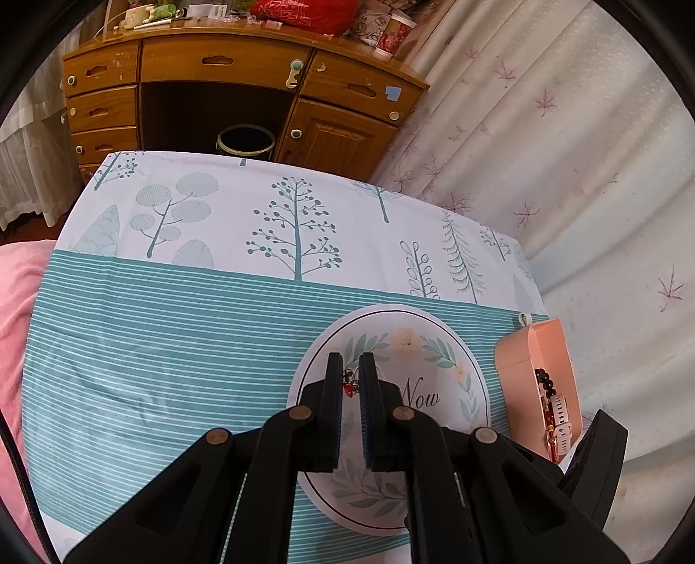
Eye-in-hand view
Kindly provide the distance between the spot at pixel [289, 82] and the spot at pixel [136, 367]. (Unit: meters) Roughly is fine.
0.75 m
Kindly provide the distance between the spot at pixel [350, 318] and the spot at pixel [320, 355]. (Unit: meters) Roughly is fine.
0.04 m
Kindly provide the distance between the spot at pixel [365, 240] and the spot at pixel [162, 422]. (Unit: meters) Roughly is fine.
0.24 m
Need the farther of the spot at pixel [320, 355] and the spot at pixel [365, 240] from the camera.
the spot at pixel [365, 240]
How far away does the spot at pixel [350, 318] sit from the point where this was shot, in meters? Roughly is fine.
0.22 m
